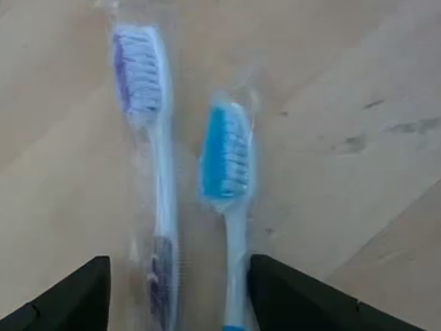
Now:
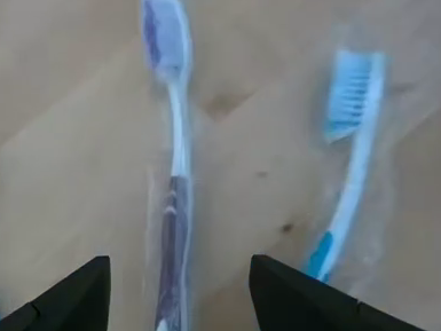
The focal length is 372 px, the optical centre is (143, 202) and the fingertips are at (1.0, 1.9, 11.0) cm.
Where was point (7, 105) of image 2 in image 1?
out of view
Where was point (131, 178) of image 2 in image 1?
[107, 239]
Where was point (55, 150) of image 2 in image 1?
[22, 207]
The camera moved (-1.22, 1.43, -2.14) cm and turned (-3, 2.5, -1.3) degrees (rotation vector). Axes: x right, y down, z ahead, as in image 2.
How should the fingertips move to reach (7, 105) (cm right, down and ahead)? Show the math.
Match in image 1: out of view, so can't triangulate
Depth by eye ≈ 14.6 cm
Right of the camera = (x - centre x) * depth / focal length = (7 - 143) * 14.6 / 372 = -5.3 cm
Down from the camera = (y - centre y) * depth / focal length = (105 - 202) * 14.6 / 372 = -3.8 cm
From the fingertips = (right, down, depth) - fingertips = (-5.3, -3.8, 14.6) - (1.0, 1.9, 11.0) = (-6.3, -5.7, 3.6) cm
Between the fingers? no
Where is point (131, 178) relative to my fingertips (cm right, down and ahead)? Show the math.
Match in image 1: (107, 239)
Lens distortion: small
Corrected for the turn = (107, 239) rotated by (3, -2.5, 1.3) degrees = (90, 219)
Parallax in x = 90 - 131 = -41 px
Pixels from centre = 90 - 143 = -53 px
Depth = (focal length * move right - pixels from centre * move ahead) / parallax = (372 * (-1.22) - (-53) * (-2.14)) / (-41) = (-453.84 - 113.42) / (-41) = -567.26 / (-41) = 13.8 cm
Right of the camera = (x - centre x) * depth / focal length = (131 - 143) * 13.8 / 372 = -0.4 cm
Down from the camera = (y - centre y) * depth / focal length = (178 - 202) * 13.8 / 372 = -0.9 cm
From the fingertips = (right, down, depth) - fingertips = (-0.4, -0.9, 13.8) - (1.0, 1.9, 11.0) = (-1.4, -2.8, 2.8) cm
Between the fingers? no
